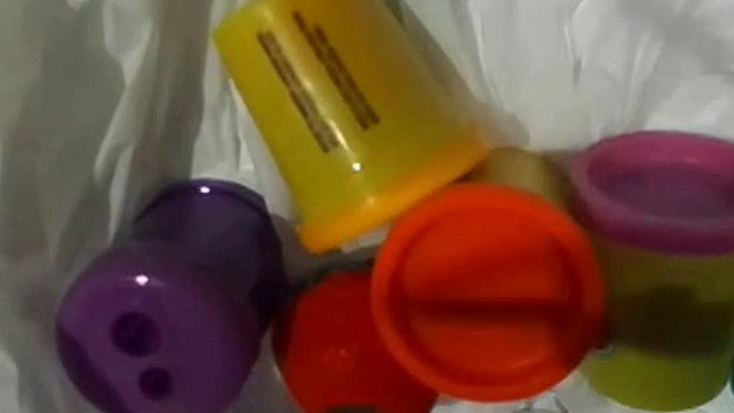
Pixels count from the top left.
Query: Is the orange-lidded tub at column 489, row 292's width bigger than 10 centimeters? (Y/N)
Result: N.
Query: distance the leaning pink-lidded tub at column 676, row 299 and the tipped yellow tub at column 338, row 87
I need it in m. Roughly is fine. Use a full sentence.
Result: The actual distance between the leaning pink-lidded tub at column 676, row 299 and the tipped yellow tub at column 338, row 87 is close to 0.09 meters.
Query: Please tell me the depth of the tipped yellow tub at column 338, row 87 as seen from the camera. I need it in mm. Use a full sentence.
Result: The z-distance from the camera to the tipped yellow tub at column 338, row 87 is 246 millimeters.
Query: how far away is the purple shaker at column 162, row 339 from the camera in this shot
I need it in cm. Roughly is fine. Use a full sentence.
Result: The purple shaker at column 162, row 339 has a depth from the camera of 26 centimeters.
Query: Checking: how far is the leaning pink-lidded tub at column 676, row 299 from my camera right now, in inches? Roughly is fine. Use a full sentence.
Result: The camera is separated from the leaning pink-lidded tub at column 676, row 299 by 10 inches.
